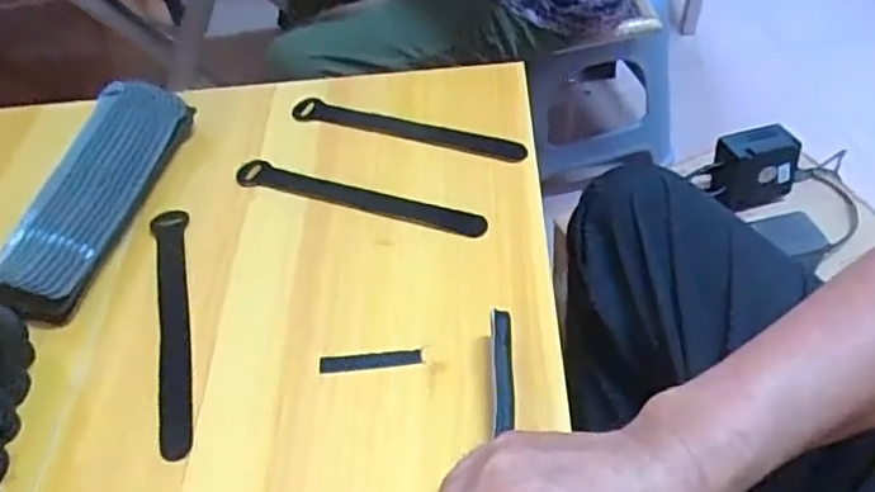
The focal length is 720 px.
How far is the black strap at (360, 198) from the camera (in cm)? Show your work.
Edges: (238, 170), (487, 226)
Real size: about 18.6 cm
Apparent size = sqrt((487 - 238)^2 + (226 - 170)^2) = 255 px
Distance = focal length * real size / apparent size = 720 * 18.6 / 255 = 52.5 cm
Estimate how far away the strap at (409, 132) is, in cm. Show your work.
Edges: (294, 107), (527, 152)
Real size: about 19.1 cm
Apparent size = sqrt((527 - 294)^2 + (152 - 107)^2) = 237 px
Distance = focal length * real size / apparent size = 720 * 19.1 / 237 = 58.0 cm
